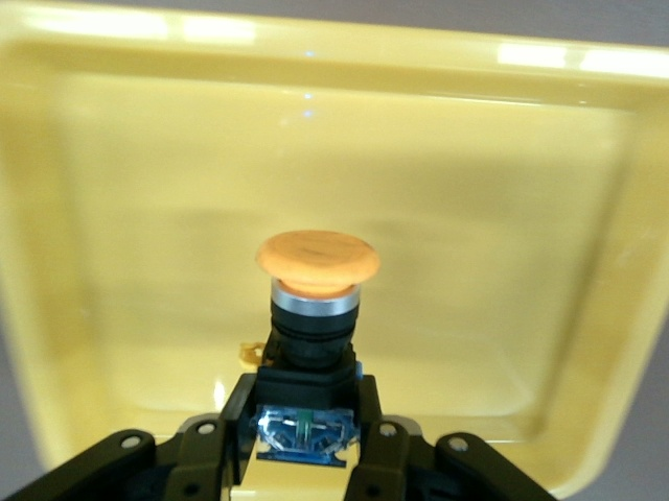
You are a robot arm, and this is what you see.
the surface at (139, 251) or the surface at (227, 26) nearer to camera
The surface at (227, 26).
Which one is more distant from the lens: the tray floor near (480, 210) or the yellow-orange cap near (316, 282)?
The tray floor.
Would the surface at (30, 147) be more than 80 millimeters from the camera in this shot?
Yes.
